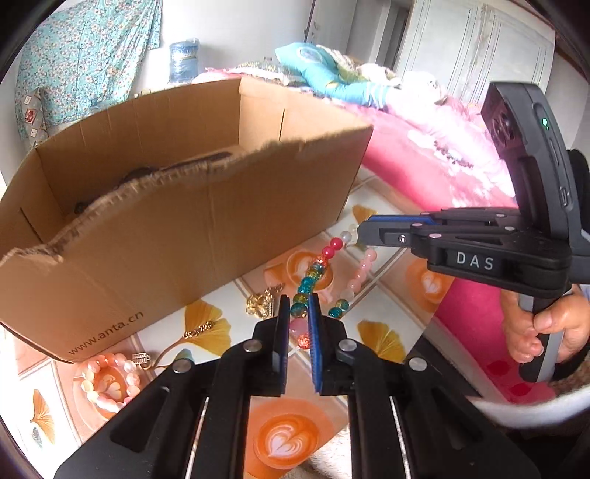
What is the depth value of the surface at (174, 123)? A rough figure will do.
Approximately 0.23 m.
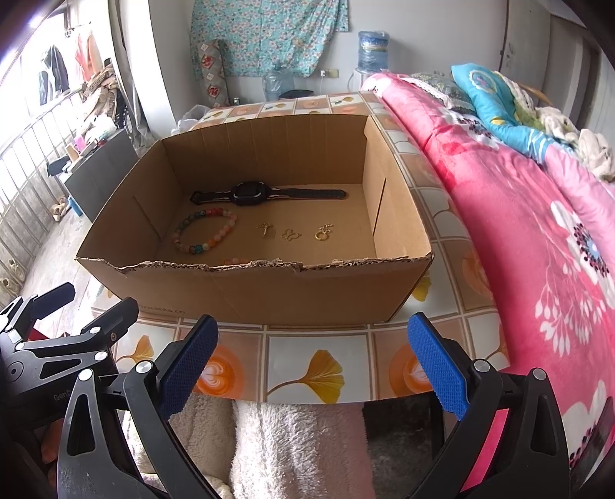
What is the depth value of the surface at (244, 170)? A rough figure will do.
Approximately 0.32 m.
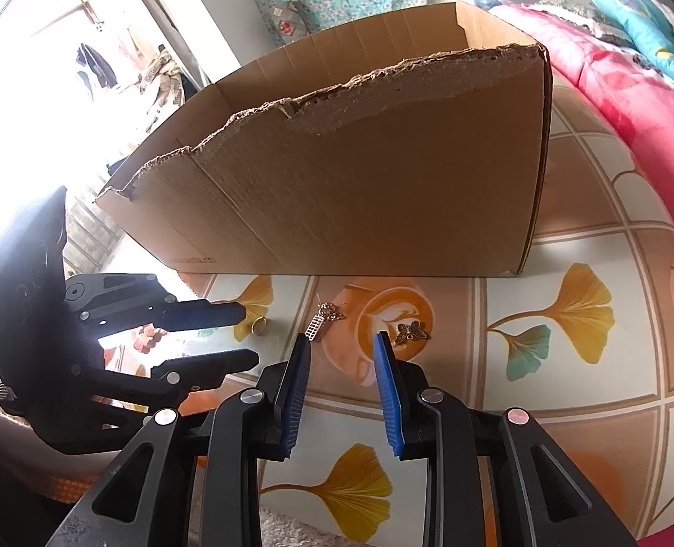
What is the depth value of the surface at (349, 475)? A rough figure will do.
Approximately 0.11 m.
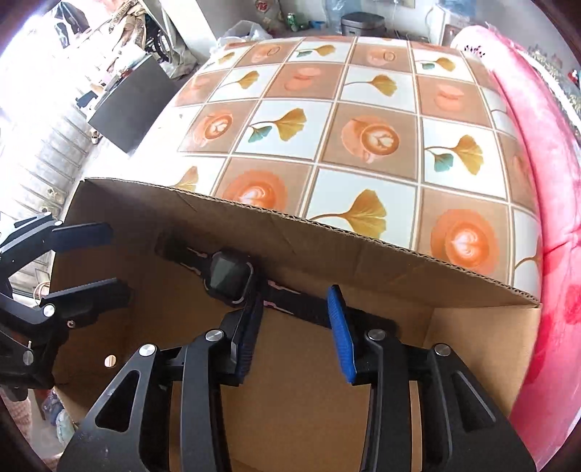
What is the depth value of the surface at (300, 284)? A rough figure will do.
Approximately 0.17 m.
